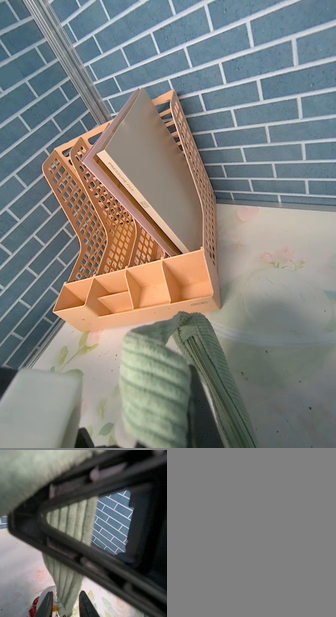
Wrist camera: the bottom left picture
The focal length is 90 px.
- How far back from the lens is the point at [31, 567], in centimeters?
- Roughly 33.7cm.
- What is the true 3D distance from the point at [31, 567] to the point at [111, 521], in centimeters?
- It comes to 49.9cm.
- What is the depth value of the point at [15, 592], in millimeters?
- The camera is 250mm from the point at [15, 592].
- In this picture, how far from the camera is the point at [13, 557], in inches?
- It's roughly 13.0in from the lens.
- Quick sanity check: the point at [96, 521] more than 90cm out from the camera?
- No.
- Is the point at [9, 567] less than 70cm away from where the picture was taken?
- Yes.
